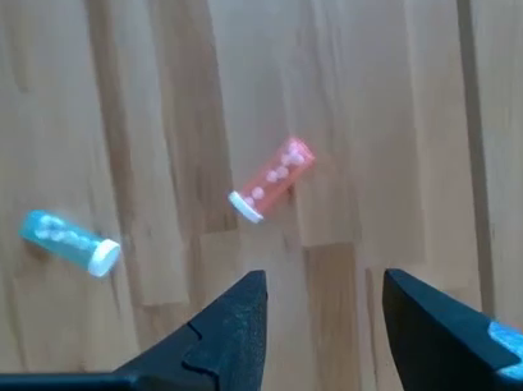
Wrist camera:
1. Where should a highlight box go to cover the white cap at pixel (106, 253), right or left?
left
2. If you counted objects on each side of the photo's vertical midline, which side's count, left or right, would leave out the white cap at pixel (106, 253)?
right
